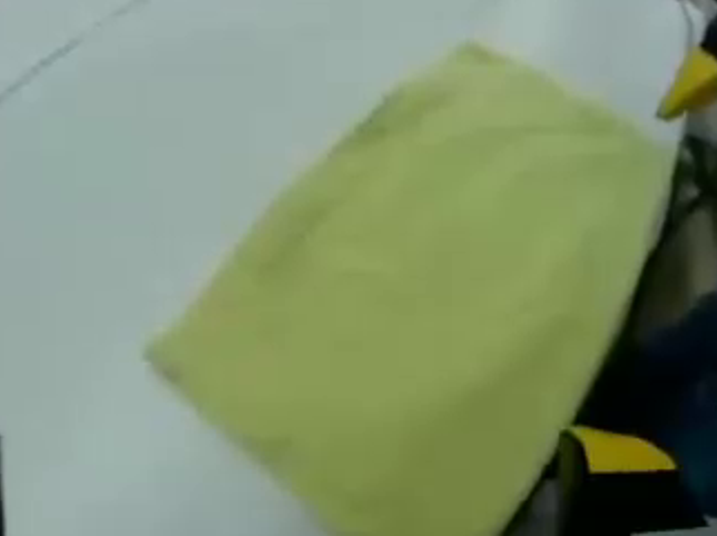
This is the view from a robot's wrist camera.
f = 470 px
distance camera the white desk near x=54, y=207
1) 4.1 cm
2) 8.0 cm
3) 30.4 cm
4) 15.6 cm
3
I want the one farther from the camera, the spot at pixel x=299, y=501 or the spot at pixel x=508, y=261.
1) the spot at pixel x=508, y=261
2) the spot at pixel x=299, y=501
1
Let me know the depth of the spot at pixel x=499, y=268.
1) 27.9 cm
2) 211.0 cm
3) 107.5 cm
4) 54.8 cm
1
Is the spot at pixel x=522, y=1 farther from the camera than the spot at pixel x=624, y=270, or is it the other way around?
1) the spot at pixel x=624, y=270
2) the spot at pixel x=522, y=1
2
does the spot at pixel x=212, y=508 exceed 40 cm in distance from the camera
1) No
2) Yes
1
